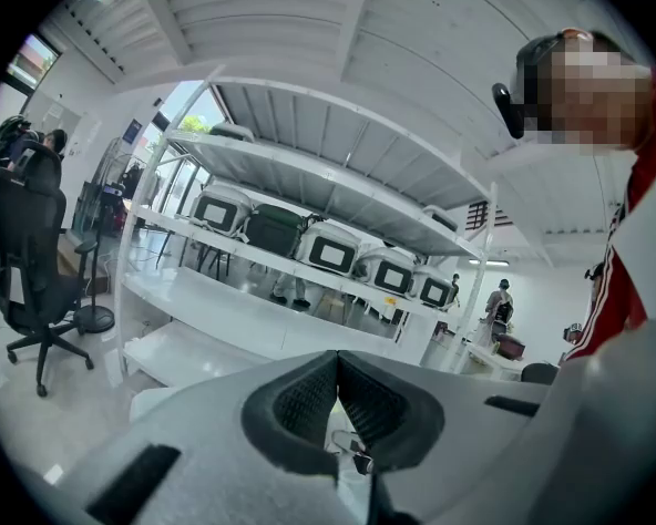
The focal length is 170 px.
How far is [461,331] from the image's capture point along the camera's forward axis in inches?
31.44

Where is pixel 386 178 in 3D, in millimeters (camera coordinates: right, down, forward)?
(463, -678, 1225)

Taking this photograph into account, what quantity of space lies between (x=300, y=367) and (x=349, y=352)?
34 mm

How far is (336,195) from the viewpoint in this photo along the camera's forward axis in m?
0.881

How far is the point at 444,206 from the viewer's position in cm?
121.7

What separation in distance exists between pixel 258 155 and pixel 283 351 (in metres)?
0.864

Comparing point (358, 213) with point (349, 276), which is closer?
point (349, 276)

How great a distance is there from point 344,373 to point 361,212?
0.994 meters

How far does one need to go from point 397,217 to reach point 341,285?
0.500m

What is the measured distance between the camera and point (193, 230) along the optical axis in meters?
0.604

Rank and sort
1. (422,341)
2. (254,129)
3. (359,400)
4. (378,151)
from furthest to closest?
(422,341) → (254,129) → (378,151) → (359,400)

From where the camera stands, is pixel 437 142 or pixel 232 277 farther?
pixel 232 277

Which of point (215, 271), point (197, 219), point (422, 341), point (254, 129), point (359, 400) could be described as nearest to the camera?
point (359, 400)

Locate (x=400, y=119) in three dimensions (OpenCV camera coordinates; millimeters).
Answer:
(699, -1425, 1275)

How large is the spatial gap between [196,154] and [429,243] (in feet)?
5.265

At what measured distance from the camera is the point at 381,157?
99.8 centimetres

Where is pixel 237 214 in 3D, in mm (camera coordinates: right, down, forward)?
(-468, -252, 797)

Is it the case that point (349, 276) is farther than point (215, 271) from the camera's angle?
No

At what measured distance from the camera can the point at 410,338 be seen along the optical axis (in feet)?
4.272

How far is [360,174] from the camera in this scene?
1.294 meters

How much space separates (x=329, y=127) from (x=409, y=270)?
1016 millimetres

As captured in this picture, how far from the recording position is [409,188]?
1223 millimetres

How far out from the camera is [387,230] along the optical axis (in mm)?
1164
